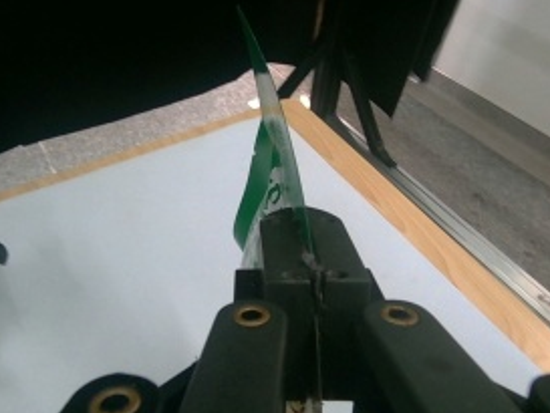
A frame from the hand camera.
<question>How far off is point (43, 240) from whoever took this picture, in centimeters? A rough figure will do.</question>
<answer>around 44cm</answer>
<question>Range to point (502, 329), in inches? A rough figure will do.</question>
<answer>around 17in</answer>
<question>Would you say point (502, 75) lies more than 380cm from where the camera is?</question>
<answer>no</answer>
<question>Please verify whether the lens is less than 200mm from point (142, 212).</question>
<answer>no</answer>
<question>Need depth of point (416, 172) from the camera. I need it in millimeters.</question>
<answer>around 1475mm</answer>
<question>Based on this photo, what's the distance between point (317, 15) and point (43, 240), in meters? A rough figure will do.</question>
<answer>around 1.23m</answer>
